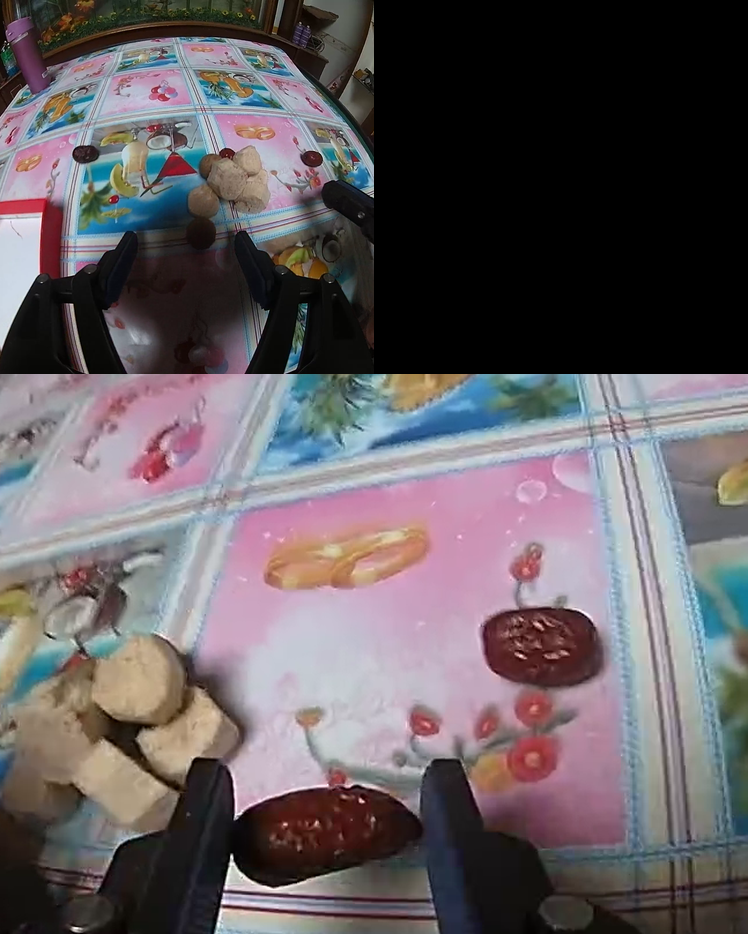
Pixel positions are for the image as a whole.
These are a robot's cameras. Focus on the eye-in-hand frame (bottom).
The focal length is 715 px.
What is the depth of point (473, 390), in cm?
25.8
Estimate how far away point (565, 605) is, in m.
0.18
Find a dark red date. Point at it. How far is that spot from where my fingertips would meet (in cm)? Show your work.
Where the fingertips would meet: pixel (332, 791), depth: about 12.9 cm
Dark red date: pixel (330, 832), depth: about 11.5 cm
Ahead = object depth - fingertip depth = 11.5 - 12.9 = -1.4 cm
Right of the fingertips: about 0.0 cm
Down from the fingertips: about 0.3 cm
Straight-line distance = sqrt(ahead^2 + right^2 + down^2) = sqrt((-1.4)^2 + 0.0^2 + 0.3^2) = 1.4 cm
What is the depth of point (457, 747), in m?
0.16
